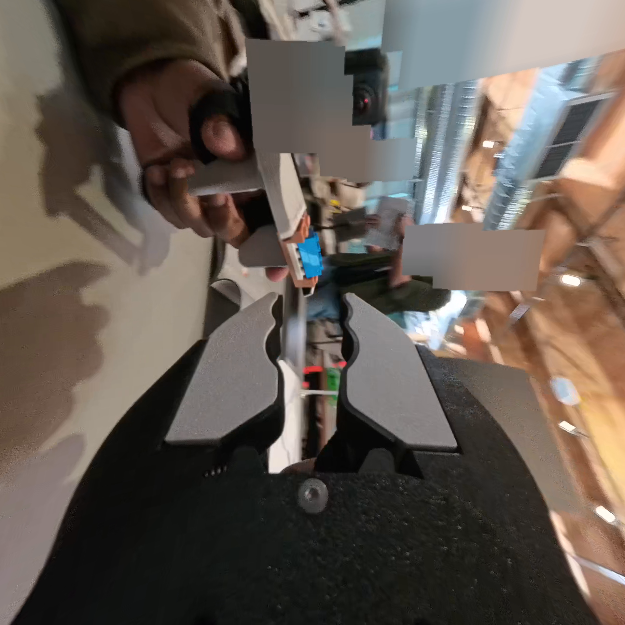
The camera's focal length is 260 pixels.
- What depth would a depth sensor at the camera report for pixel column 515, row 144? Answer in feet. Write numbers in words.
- Eight feet
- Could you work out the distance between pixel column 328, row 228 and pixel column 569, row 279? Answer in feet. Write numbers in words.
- Nine feet
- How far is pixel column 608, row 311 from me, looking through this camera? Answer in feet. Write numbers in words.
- Nine feet
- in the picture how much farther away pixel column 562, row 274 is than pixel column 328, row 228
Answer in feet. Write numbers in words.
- Three feet
